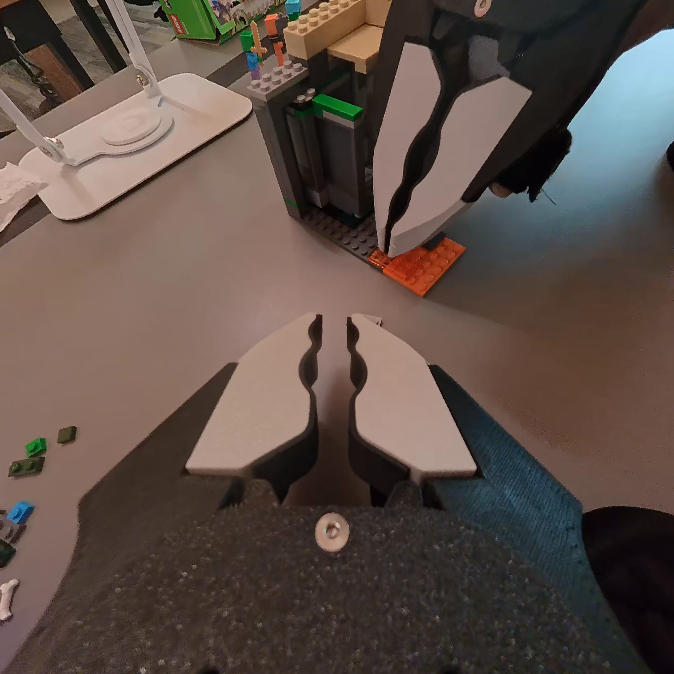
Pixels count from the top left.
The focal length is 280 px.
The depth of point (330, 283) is 19.4 cm.
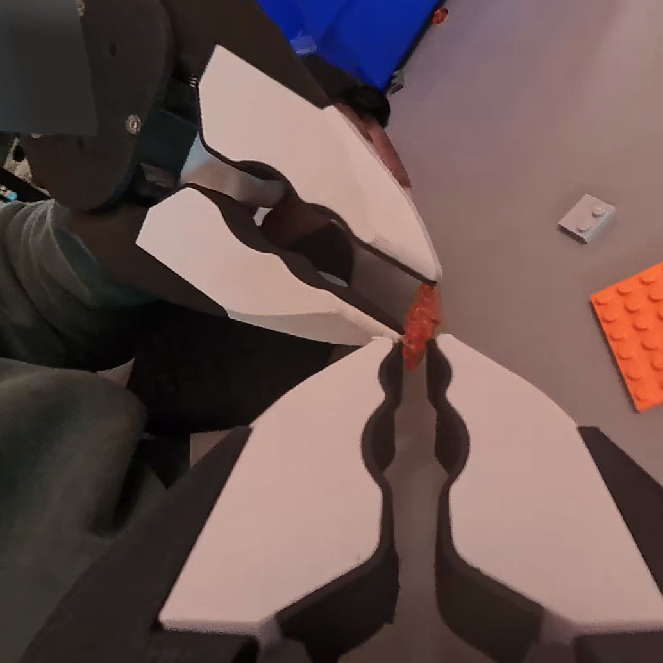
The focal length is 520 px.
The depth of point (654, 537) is 6.5 cm.
